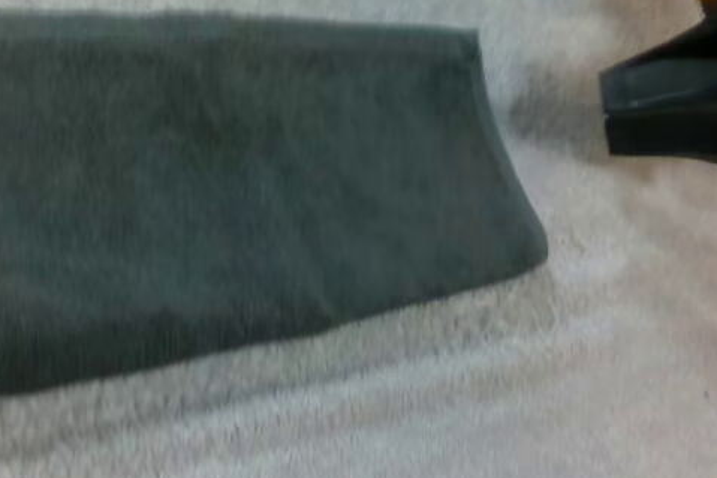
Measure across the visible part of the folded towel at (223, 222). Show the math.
Real size ≈ 14.3 cm
Opposite edges: (182, 12), (247, 343)
Size in the image = √((247 − 182)² + (343 − 12)²) = 337 px
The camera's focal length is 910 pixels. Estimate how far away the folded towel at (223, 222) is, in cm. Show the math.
Distance from the camera = focal length × real size / size in the image = 910 × 14.3 / 337 = 38.6 cm
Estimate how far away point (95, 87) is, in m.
0.355
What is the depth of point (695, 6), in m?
0.642
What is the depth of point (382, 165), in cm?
42.2
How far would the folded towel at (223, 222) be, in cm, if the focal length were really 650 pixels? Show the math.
Distance from the camera = focal length × real size / size in the image = 650 × 14.3 / 337 = 27.6 cm
